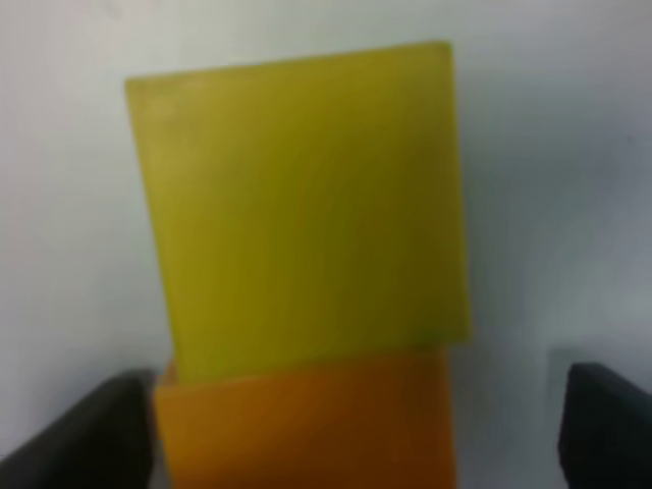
distance from camera to pixel column 379, row 209:
7.9 cm.
pixel column 503, row 424 to pixel column 34, row 315 straight line:
9.4 cm.
lens-to-pixel column 34, row 315 distance:
11.4 cm.
real distance pixel column 58, row 394 to pixel column 560, row 45:
11.3 cm.
camera depth of pixel column 58, row 394:
11.7 cm.
